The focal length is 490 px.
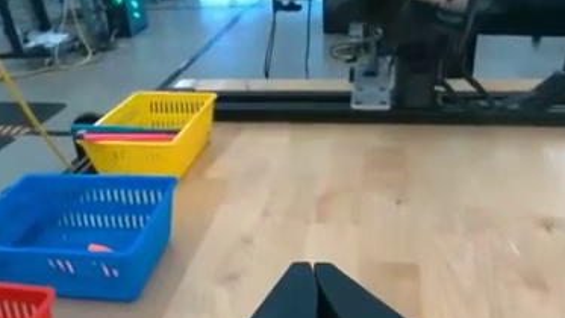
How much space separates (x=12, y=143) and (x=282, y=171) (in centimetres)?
267.5

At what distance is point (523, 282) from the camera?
36.8 cm

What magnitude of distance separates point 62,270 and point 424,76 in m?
0.48

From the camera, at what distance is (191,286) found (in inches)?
15.06

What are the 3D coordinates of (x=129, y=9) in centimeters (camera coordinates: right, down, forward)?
(-146.7, -142.0, 478.7)

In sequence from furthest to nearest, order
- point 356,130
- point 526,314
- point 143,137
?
1. point 356,130
2. point 143,137
3. point 526,314

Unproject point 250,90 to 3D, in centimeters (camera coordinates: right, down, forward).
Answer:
(-5.1, -10.8, 79.0)

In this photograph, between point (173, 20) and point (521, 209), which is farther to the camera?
point (173, 20)

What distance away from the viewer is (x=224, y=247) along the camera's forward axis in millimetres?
428

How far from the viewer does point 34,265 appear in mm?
349

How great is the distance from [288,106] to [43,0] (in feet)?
15.06

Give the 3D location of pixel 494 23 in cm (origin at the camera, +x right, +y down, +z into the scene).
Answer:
(38.6, -24.5, 92.5)

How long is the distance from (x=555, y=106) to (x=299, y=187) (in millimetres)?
348

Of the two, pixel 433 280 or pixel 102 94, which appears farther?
pixel 102 94

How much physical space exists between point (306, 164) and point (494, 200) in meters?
0.20

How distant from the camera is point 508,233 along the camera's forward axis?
0.42m

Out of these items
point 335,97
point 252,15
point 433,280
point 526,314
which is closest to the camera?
point 526,314

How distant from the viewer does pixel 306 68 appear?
11.499 ft

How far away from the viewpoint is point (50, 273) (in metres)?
0.35

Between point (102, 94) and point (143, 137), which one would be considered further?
point (102, 94)

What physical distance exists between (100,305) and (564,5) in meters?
0.88

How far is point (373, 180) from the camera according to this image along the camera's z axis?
51.6cm

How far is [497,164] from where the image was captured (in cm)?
53.4
